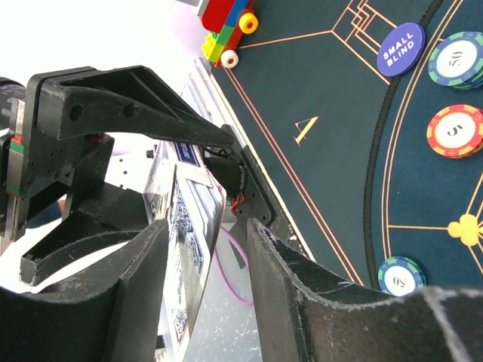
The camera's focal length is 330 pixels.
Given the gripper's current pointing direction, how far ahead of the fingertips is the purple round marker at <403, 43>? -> ~21.5cm.
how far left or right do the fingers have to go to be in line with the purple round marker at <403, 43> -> Right 18.1cm.
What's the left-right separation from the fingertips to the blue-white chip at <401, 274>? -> Right 17.2cm.
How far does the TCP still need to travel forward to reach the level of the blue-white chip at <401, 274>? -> ~5.6cm.
